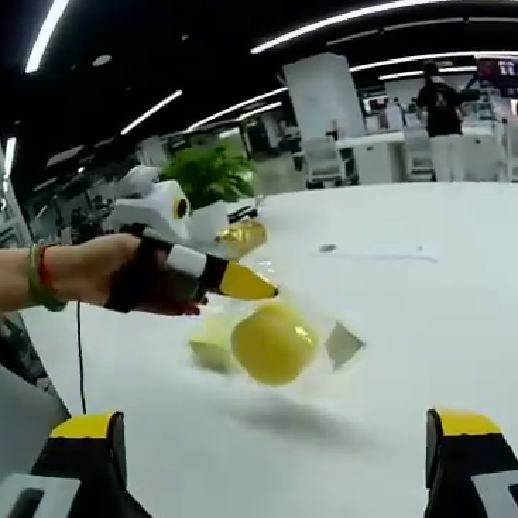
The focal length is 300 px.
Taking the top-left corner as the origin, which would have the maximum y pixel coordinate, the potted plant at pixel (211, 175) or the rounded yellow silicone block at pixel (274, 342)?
the rounded yellow silicone block

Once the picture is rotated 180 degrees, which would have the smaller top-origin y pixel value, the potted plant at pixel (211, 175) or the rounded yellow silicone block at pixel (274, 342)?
the rounded yellow silicone block

